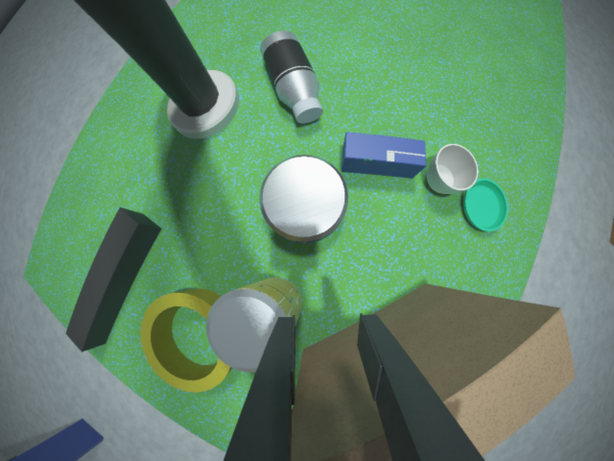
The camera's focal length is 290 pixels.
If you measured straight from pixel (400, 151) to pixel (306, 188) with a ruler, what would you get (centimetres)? 9.7 centimeters
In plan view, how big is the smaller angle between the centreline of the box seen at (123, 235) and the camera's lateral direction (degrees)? 58 deg
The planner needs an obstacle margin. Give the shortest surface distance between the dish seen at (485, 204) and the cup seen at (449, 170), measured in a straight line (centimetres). 1.0 centimeters
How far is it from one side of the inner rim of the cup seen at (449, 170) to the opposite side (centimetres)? 4.6 centimeters
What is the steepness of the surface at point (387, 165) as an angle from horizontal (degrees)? 88 deg
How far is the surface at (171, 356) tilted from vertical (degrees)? 0 deg
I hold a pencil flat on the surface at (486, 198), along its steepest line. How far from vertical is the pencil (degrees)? 90 deg
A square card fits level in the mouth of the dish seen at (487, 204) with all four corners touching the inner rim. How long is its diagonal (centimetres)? 5.6 centimeters
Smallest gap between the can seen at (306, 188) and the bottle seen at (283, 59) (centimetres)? 4.3 centimeters
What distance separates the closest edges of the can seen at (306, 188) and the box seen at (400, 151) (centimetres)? 0.9 centimeters
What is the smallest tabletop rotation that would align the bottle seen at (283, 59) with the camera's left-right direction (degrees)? 70 deg
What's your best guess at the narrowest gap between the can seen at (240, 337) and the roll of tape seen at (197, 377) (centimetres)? 1.7 centimeters
